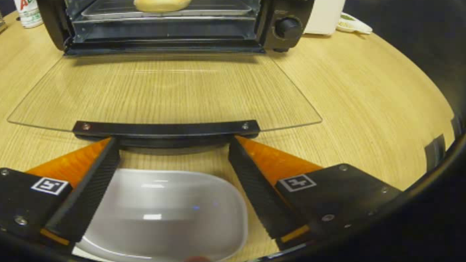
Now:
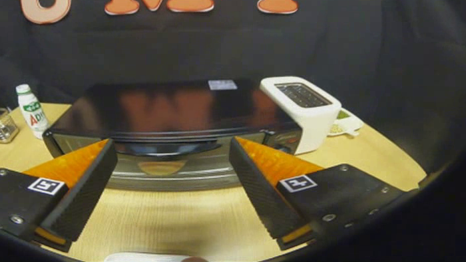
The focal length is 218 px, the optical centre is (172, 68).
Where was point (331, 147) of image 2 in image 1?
[342, 41]
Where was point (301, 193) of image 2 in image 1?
on the gripper
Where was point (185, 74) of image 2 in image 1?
out of view
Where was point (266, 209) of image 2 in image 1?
on the gripper
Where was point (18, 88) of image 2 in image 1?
out of view
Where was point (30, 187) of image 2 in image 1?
on the gripper
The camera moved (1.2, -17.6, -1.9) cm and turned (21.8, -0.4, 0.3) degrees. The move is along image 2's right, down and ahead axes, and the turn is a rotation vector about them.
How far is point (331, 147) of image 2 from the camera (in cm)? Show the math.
Same point in image 1: (342, 41)
Lens distortion: too large to triangulate
Depth by eye: about 42.9 cm
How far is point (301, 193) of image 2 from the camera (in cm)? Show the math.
Same point in image 1: it moves with the camera, so can't triangulate
Depth by eye: about 6.4 cm
